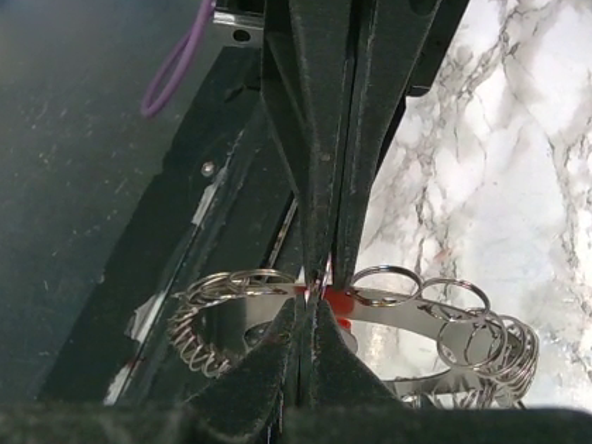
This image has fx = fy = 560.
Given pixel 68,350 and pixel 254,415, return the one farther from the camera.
pixel 68,350

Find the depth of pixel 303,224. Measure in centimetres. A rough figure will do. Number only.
16

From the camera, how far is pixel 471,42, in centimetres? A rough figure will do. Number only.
45

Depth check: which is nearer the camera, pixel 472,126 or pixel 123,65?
pixel 472,126

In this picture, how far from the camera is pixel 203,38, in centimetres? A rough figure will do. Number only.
54

